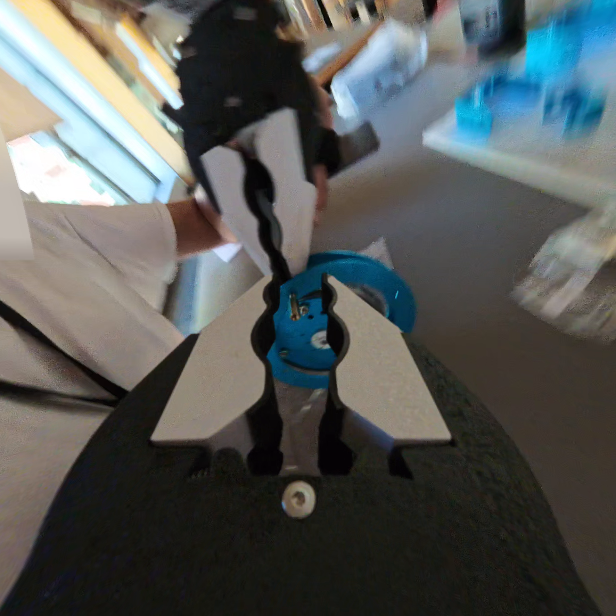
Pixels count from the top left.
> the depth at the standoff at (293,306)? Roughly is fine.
Along the camera's viewing axis, the standoff at (293,306) is 171 mm out.
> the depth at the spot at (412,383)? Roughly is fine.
Along the camera's viewing axis, the spot at (412,383) is 77 mm out.
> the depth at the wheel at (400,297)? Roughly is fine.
Along the camera's viewing axis, the wheel at (400,297) is 194 mm out.
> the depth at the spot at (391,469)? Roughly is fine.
Along the camera's viewing axis, the spot at (391,469) is 65 mm out.
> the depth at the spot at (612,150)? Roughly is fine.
Along the camera's viewing axis, the spot at (612,150) is 232 mm out.
